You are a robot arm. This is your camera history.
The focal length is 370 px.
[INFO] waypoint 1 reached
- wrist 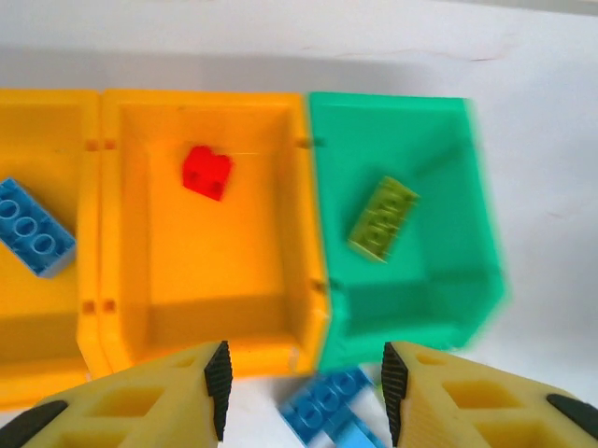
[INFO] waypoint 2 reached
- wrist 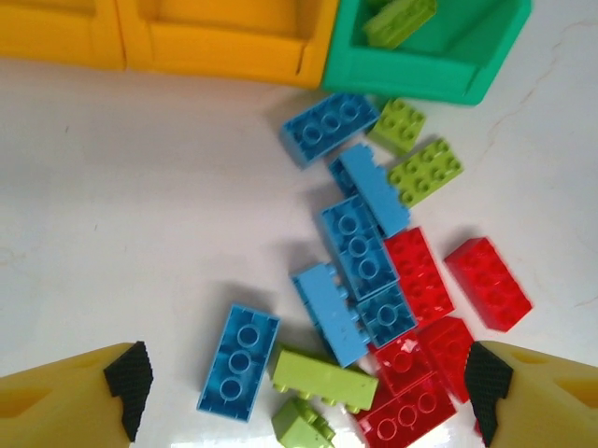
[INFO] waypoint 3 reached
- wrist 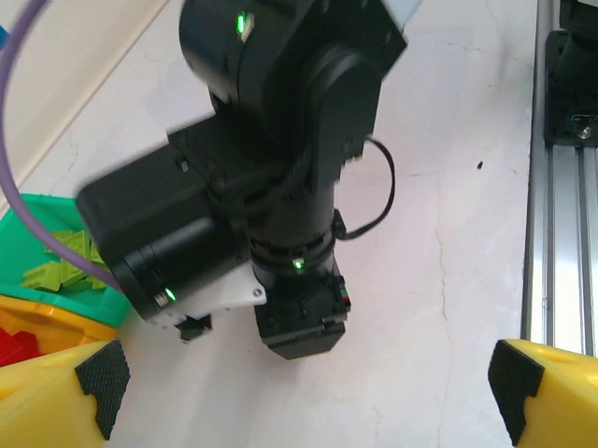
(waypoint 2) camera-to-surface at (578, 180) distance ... 313mm
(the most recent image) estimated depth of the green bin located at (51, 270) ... 419mm
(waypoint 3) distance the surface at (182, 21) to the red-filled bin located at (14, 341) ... 414mm
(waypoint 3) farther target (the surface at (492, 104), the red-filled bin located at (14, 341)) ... the surface at (492, 104)
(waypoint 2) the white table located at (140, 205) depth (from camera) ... 240mm
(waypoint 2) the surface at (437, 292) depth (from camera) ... 254mm
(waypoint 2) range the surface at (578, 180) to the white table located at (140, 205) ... 352mm
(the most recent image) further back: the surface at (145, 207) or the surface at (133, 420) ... the surface at (133, 420)
